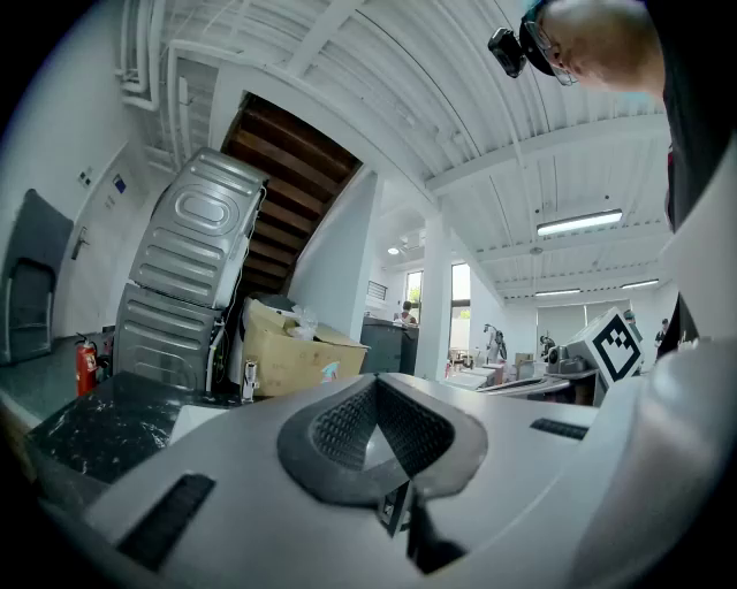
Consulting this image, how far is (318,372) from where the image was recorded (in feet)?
2.44

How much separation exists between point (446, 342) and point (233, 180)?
6.934 feet

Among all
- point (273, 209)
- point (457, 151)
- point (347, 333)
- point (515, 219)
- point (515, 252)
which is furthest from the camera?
point (515, 252)

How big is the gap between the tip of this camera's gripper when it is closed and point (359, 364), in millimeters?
862

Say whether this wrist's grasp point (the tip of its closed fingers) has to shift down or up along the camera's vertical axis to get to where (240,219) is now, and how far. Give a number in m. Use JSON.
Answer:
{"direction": "up", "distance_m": 0.449}

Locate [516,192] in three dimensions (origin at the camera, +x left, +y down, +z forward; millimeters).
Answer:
(-1798, -1230, 1594)

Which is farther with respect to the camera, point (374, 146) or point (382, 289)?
point (382, 289)

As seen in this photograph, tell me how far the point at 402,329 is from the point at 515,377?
5673 mm

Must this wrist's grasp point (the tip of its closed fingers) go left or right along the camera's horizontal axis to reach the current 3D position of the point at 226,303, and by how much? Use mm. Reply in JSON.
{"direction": "left", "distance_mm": 848}

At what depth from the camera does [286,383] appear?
0.65m

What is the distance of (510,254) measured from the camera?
266.6cm

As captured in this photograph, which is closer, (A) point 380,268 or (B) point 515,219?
(B) point 515,219

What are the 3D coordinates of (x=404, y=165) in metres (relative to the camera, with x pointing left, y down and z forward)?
(-0.335, -1.249, 1.466)

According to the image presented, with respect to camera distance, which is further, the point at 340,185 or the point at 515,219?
the point at 515,219

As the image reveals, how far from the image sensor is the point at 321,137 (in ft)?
4.36

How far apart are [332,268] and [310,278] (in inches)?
20.53

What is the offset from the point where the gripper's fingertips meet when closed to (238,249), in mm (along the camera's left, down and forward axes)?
(792, -311, 767)

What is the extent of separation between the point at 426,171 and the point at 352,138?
3.145 ft

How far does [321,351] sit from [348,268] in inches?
31.85

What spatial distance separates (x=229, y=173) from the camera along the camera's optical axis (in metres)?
0.70

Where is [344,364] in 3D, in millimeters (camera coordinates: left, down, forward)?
(130, 365, 835)

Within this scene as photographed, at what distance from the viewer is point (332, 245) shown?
181.0 cm

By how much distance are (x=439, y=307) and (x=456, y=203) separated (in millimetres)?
1468

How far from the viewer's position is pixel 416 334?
1933 millimetres

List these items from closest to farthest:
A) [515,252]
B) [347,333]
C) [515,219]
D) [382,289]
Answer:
1. [347,333]
2. [515,219]
3. [515,252]
4. [382,289]

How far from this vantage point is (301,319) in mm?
853

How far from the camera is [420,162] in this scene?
5.335 ft
